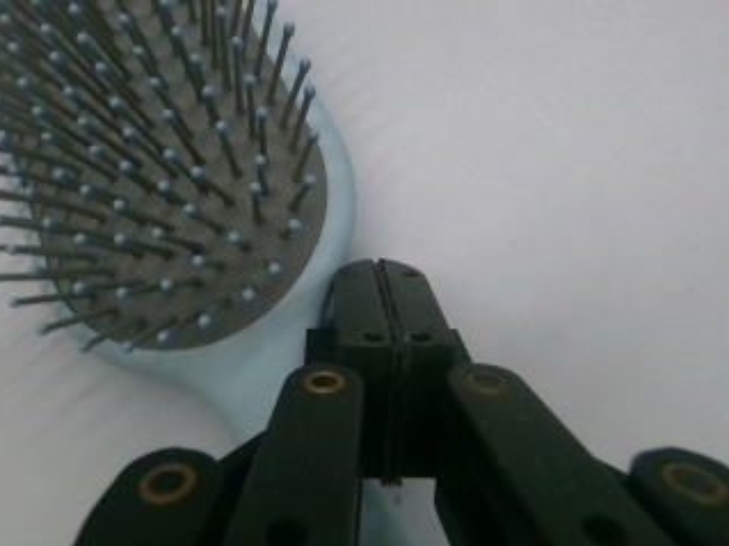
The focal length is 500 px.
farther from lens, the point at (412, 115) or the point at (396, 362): the point at (412, 115)
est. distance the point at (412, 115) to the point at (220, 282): 6.7 cm
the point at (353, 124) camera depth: 12.5 cm
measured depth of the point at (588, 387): 11.4 cm
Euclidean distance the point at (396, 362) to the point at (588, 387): 5.9 cm
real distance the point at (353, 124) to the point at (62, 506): 11.4 cm
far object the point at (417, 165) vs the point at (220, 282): the point at (417, 165)
